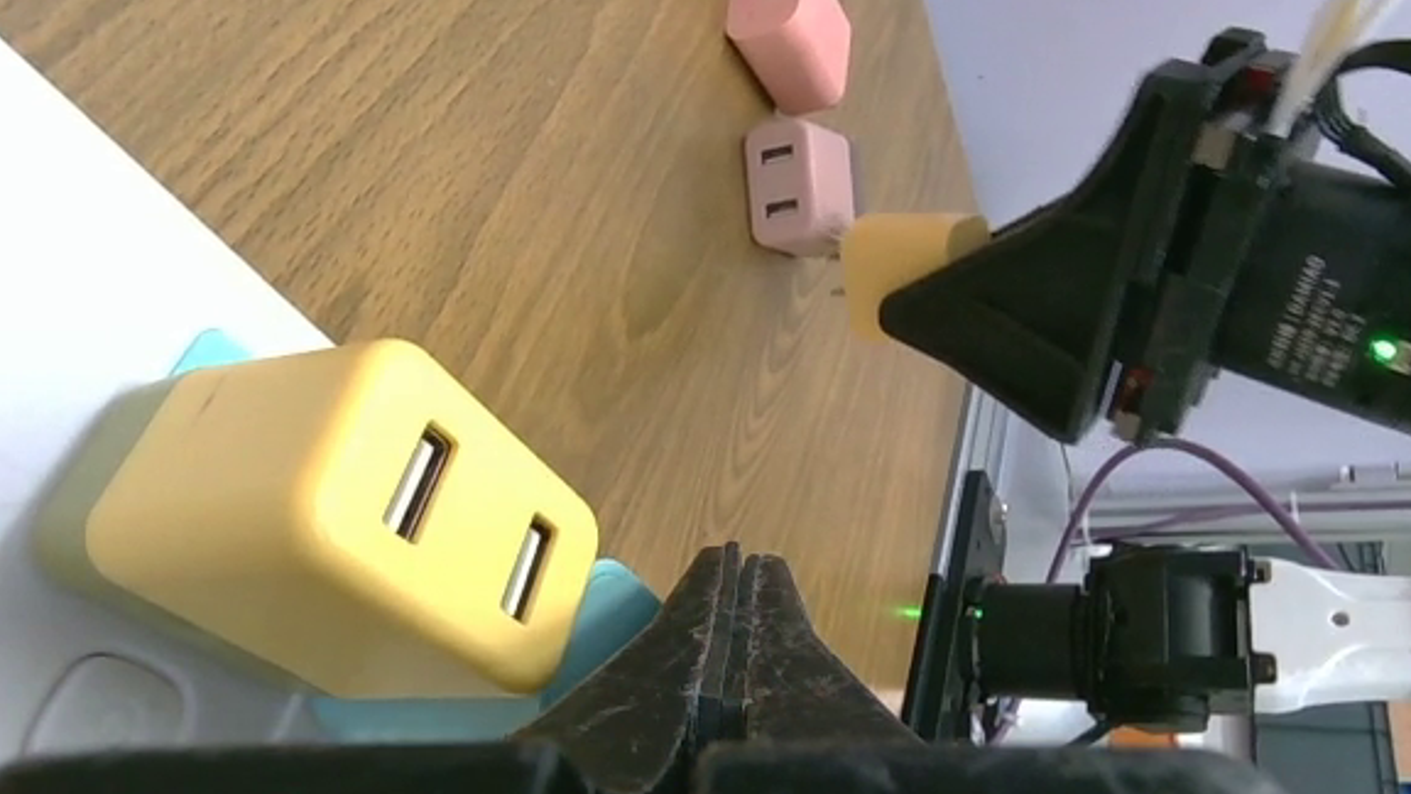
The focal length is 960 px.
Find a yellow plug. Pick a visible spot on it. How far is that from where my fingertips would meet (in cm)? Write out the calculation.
Where the fingertips would meet: at (740, 567), depth ≈ 14.9 cm
Yellow plug: at (334, 510), depth ≈ 8.5 cm
Ahead = object depth − fingertip depth = 8.5 − 14.9 = -6.4 cm
Right of the fingertips ≈ -3.4 cm
Down from the fingertips ≈ -1.2 cm
Straight-line distance = √(ahead² + right² + down²) = √((-6.4)² + (-3.4)² + (-1.2)²) = 7.3 cm
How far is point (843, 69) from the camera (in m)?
0.342
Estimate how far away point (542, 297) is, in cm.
22.8
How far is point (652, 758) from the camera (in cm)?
7.3
